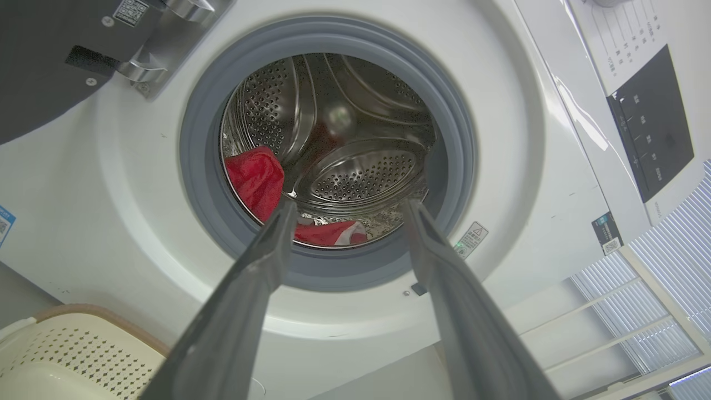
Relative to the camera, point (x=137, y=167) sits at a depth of 317 mm.
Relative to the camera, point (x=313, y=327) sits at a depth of 422 mm.
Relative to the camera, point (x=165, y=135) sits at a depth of 301 mm.
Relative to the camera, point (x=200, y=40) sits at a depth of 257 mm.
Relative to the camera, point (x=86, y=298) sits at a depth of 392 mm.
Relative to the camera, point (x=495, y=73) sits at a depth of 266 mm.
